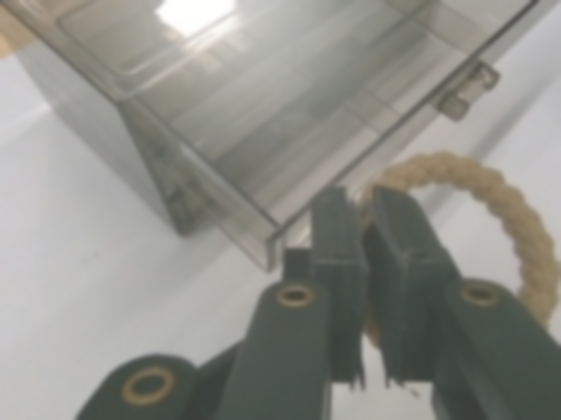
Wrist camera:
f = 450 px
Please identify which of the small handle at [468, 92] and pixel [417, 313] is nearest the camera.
pixel [417, 313]
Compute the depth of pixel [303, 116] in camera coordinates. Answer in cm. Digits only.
27
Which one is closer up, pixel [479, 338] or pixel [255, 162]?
pixel [479, 338]
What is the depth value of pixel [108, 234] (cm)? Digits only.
25
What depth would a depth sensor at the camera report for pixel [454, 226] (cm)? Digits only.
25
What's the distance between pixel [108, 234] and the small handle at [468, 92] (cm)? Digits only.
20
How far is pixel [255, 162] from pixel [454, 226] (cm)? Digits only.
12
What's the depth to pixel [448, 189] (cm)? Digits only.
26
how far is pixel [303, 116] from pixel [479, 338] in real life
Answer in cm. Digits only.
22
